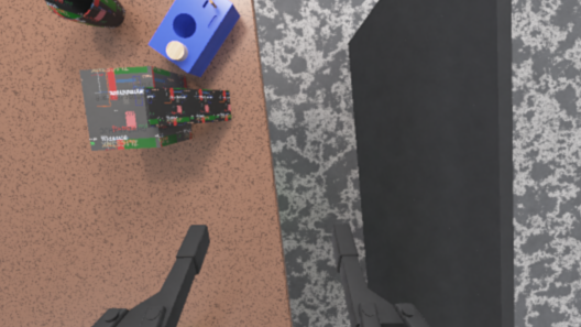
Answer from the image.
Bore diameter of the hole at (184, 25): 40 millimetres
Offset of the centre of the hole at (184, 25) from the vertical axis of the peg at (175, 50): 44 millimetres
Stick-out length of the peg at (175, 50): 15 millimetres
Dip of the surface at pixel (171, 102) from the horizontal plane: 58 deg
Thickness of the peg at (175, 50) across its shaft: 29 millimetres
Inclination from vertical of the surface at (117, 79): 90 deg
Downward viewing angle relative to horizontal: 78 deg
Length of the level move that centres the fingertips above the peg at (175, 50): 246 millimetres
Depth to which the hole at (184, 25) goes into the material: 47 millimetres
